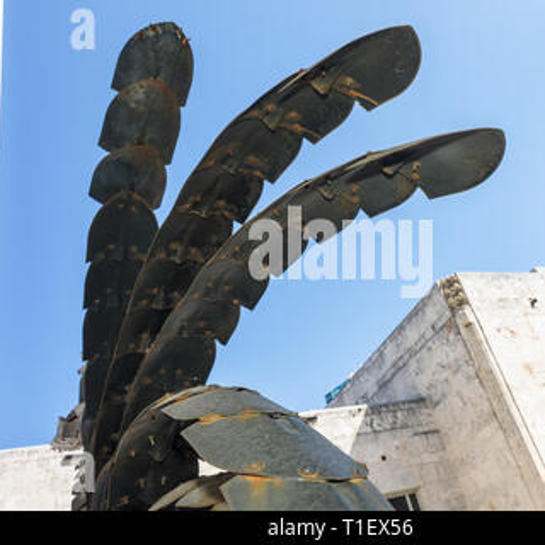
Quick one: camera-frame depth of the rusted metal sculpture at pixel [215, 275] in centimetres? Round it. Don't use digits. Two hundred sixty-six centimetres
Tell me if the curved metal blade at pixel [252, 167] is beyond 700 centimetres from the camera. Nope
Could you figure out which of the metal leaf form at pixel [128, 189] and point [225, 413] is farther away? The metal leaf form at pixel [128, 189]
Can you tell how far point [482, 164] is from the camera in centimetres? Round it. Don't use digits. Two hundred sixty-one centimetres
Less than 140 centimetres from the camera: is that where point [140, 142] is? Nope
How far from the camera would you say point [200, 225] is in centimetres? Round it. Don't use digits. Three hundred centimetres
